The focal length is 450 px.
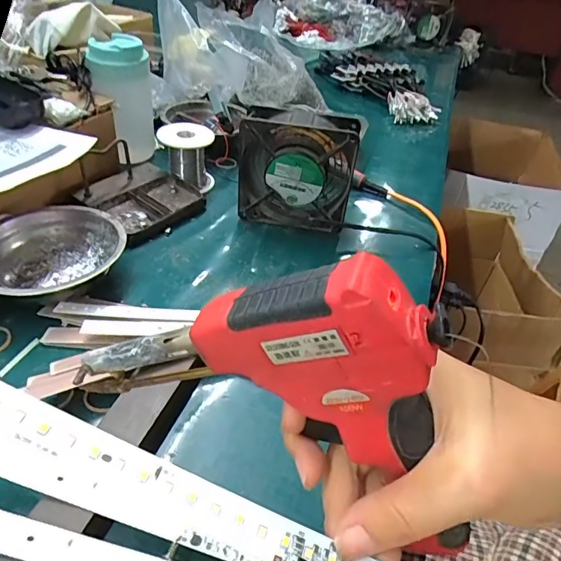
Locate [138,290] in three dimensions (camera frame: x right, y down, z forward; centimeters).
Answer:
(-13.0, 0.9, 41.4)

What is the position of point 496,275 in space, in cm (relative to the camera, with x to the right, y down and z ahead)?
(54.7, -1.3, 115.2)

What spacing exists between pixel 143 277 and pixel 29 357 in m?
0.120

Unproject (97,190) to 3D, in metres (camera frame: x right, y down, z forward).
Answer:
(-0.203, -0.100, 0.498)

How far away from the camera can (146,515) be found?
168 millimetres

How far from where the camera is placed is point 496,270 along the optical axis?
45.54 inches

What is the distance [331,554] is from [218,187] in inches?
18.55

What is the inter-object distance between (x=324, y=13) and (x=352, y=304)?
136.4 cm

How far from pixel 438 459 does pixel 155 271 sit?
0.329 meters

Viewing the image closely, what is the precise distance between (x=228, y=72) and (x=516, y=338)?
686 millimetres

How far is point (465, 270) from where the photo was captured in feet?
3.842

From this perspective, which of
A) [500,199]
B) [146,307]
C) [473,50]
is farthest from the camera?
[473,50]

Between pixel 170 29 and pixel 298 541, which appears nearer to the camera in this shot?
pixel 298 541

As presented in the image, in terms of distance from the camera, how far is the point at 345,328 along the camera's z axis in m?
0.154

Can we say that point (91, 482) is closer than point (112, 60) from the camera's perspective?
Yes

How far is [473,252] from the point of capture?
113.7 centimetres

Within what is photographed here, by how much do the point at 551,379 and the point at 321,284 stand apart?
2.439ft

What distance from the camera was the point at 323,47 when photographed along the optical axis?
46.83 inches

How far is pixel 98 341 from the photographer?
13.84 inches

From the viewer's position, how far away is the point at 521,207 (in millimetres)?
1287

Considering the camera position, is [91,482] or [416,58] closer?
[91,482]

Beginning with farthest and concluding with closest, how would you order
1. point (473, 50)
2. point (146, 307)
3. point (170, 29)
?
point (473, 50)
point (170, 29)
point (146, 307)

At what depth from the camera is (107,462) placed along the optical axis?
0.168 meters
